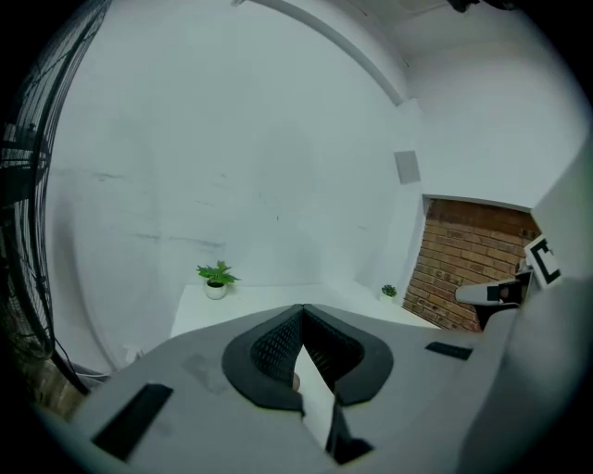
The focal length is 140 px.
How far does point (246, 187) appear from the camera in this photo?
382 mm

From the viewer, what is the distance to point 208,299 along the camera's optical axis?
0.32 m

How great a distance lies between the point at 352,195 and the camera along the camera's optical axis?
23.81 inches

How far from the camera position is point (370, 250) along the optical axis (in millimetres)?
765

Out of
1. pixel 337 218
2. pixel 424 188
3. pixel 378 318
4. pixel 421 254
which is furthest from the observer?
pixel 421 254

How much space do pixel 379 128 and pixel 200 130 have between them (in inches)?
34.87

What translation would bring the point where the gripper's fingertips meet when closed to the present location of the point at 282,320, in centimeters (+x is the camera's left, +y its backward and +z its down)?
(1.8, 3.4, -0.3)

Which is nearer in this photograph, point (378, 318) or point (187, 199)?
point (187, 199)

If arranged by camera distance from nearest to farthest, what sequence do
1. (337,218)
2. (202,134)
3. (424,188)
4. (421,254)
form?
(202,134), (337,218), (424,188), (421,254)

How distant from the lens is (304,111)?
408 mm

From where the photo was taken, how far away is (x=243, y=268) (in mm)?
427

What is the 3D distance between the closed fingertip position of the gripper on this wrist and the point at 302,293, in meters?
0.42

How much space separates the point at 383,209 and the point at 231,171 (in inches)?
31.87

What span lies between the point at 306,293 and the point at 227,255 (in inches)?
12.22

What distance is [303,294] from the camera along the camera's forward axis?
488 mm

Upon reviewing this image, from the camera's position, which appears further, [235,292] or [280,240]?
[280,240]

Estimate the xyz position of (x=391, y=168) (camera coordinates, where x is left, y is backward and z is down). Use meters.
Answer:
(-0.590, -0.741, -0.441)

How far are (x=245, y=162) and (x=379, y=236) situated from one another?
807mm

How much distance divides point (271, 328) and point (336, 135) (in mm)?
663

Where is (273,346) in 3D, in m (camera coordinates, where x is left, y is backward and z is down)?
(0.013, -0.063, 0.058)

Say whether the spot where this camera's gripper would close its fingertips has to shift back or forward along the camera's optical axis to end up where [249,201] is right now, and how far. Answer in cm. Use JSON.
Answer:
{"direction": "forward", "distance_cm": 28.7}

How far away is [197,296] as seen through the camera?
1.038ft

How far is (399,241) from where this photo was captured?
797mm

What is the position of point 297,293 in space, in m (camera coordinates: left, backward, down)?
(0.002, -0.487, 0.206)

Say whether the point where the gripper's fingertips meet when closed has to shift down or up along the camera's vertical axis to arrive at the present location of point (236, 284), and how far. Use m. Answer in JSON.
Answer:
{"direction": "down", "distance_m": 0.103}

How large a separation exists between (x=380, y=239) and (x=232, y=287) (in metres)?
0.84
